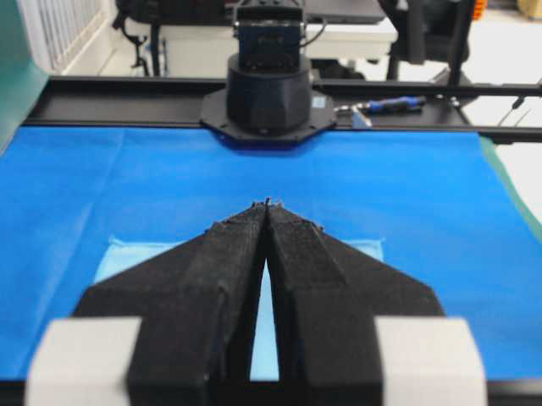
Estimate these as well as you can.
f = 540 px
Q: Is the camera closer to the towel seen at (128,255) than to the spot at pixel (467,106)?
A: Yes.
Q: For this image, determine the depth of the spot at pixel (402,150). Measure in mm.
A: 764
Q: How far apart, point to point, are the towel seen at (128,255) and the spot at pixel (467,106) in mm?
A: 896
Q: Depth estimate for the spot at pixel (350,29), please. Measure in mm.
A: 1268
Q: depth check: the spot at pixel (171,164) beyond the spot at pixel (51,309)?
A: Yes.
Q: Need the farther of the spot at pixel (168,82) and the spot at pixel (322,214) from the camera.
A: spot at pixel (168,82)
